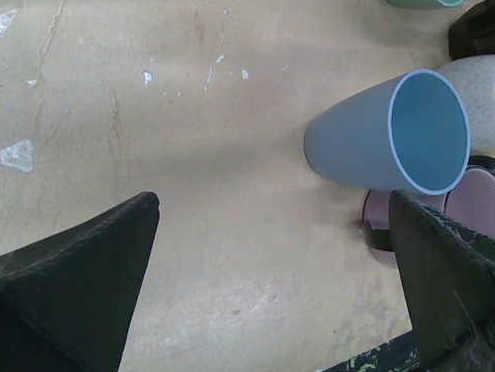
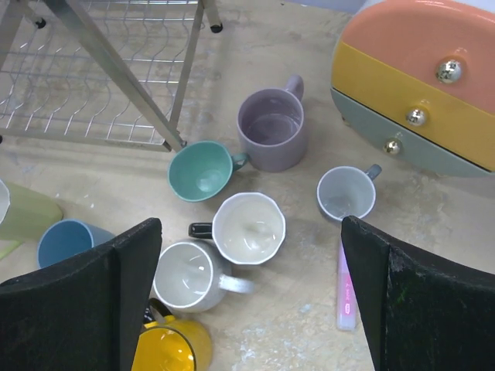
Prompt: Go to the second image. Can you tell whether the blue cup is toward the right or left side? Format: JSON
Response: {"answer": "left"}

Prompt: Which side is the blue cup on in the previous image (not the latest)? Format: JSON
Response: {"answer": "right"}

